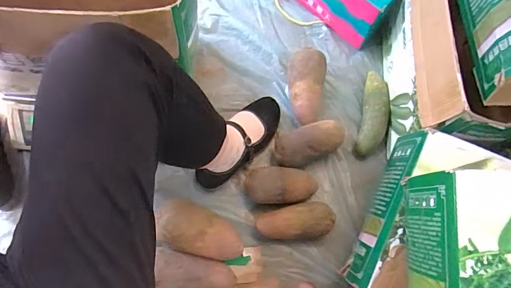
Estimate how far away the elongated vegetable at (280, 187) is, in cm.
70.1
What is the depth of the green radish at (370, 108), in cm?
78.7
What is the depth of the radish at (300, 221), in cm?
68.5
